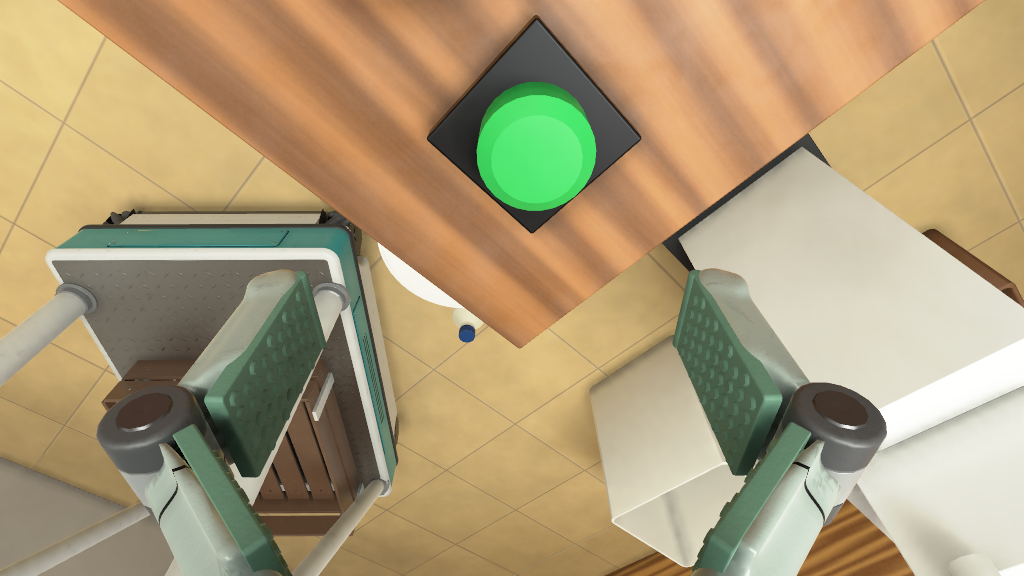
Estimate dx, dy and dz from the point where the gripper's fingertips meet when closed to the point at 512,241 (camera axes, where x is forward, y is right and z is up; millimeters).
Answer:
(215, 4, 37)

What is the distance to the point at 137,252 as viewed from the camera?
987 mm

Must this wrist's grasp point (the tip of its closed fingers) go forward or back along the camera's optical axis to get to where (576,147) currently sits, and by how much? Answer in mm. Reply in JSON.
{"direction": "forward", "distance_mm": 126}

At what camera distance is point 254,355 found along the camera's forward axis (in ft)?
0.342

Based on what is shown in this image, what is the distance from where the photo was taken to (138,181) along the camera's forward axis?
115.3cm

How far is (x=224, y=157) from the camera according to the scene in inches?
44.16

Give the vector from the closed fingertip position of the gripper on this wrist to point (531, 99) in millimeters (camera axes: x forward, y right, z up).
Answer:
(118, 13, 99)

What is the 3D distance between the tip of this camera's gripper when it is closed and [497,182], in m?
0.150

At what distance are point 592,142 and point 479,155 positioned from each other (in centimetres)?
6.0

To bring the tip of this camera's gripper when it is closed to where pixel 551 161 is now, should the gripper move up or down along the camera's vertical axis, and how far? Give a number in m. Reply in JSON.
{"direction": "up", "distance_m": 0.071}

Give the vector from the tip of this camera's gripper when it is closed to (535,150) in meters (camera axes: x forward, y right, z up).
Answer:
(0.127, 0.016, 0.076)

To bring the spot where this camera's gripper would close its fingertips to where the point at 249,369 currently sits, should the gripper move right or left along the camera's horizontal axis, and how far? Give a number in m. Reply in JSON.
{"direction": "left", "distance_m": 0.049}

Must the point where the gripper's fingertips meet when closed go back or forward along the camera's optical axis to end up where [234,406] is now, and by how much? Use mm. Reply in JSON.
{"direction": "back", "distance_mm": 39}

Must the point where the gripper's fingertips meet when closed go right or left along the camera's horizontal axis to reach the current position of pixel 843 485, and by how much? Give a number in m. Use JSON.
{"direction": "right", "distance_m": 0.062}

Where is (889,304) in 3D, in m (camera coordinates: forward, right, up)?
(0.631, 0.468, -0.020)

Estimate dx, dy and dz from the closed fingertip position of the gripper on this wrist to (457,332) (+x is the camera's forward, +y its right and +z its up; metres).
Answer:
(1.273, -0.148, -0.118)

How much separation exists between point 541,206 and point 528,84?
0.214ft

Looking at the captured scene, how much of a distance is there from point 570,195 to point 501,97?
0.064 m

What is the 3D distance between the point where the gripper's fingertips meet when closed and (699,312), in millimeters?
51

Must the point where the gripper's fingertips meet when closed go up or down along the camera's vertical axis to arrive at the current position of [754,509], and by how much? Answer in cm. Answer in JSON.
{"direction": "down", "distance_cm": 2.8}
